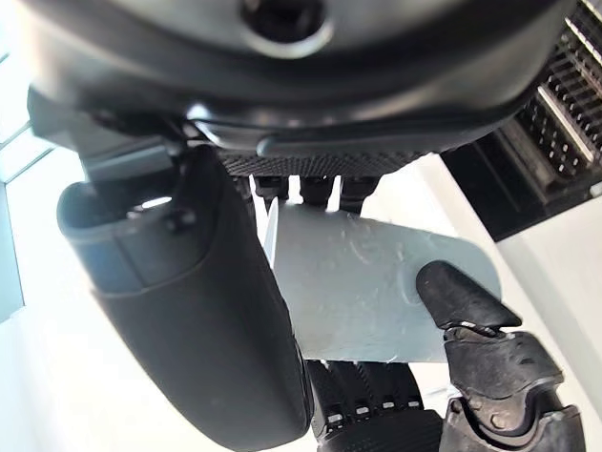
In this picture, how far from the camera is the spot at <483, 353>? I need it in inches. approx. 4.0 in
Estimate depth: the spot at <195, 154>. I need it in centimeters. approx. 5.7 cm
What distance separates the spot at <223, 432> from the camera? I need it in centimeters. approx. 8.3 cm
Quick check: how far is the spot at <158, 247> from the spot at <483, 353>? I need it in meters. approx. 0.112 m
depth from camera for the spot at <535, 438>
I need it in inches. approx. 3.4 in
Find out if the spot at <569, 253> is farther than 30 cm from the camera yep
